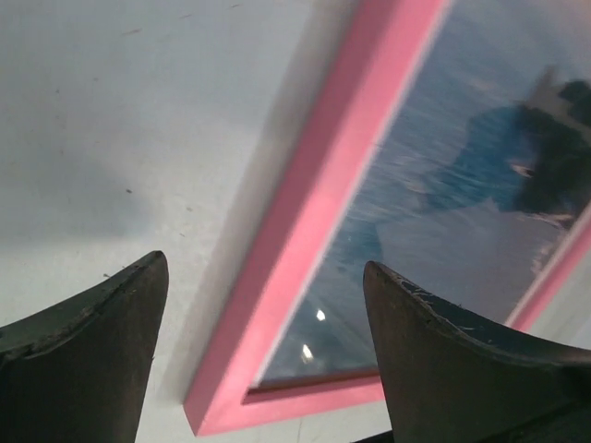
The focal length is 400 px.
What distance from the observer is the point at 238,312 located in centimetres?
19.5

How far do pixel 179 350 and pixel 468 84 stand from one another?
0.20 m

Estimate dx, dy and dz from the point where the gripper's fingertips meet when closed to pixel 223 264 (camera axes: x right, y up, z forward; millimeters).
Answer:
(-22, -2, 36)

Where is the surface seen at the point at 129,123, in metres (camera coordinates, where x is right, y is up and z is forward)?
(-0.057, 0.034, 0.132)

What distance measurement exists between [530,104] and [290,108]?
17.2 cm

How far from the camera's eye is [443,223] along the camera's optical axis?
266 mm

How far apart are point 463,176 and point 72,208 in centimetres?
21.7

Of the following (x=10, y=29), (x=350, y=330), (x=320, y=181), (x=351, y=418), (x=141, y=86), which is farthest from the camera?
(x=351, y=418)

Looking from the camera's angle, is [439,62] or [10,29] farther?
[439,62]

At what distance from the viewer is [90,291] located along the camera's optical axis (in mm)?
106

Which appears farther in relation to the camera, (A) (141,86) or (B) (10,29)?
(A) (141,86)

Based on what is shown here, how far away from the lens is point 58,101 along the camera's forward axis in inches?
4.62

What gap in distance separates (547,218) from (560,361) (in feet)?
1.12

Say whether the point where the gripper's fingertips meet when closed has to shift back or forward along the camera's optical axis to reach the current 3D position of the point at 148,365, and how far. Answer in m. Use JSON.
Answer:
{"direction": "back", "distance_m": 0.024}

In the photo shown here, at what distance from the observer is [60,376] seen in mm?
71

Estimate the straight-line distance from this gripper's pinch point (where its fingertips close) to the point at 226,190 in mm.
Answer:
40

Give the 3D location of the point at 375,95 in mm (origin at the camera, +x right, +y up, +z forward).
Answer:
(32, 51, 164)

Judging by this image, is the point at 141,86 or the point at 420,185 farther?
the point at 420,185

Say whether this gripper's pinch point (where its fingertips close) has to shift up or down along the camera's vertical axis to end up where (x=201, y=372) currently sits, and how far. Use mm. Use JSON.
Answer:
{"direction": "down", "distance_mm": 63}

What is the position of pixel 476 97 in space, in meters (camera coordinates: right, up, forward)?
(0.098, 0.068, 0.222)

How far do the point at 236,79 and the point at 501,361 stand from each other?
0.12 meters

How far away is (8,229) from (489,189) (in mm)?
271

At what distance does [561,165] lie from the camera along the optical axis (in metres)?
0.31

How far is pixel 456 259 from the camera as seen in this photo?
0.980ft

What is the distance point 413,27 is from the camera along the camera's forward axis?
0.519ft

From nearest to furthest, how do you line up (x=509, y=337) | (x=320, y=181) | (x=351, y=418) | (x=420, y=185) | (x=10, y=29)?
(x=509, y=337) → (x=10, y=29) → (x=320, y=181) → (x=420, y=185) → (x=351, y=418)

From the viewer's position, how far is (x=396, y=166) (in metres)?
0.21
